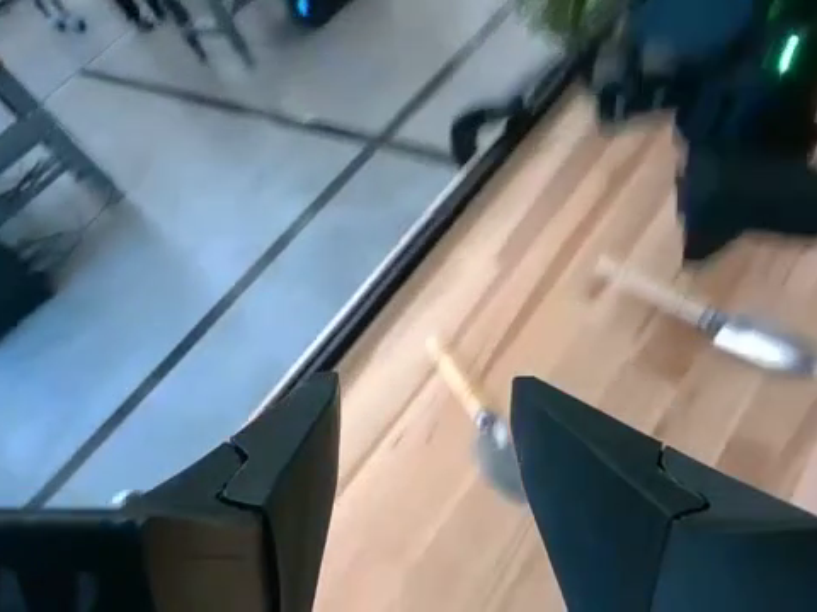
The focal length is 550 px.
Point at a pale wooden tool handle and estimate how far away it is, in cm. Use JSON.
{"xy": [661, 296], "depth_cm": 46.5}
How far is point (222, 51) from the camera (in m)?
3.606
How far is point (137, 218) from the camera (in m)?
2.803
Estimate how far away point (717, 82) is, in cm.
28.2
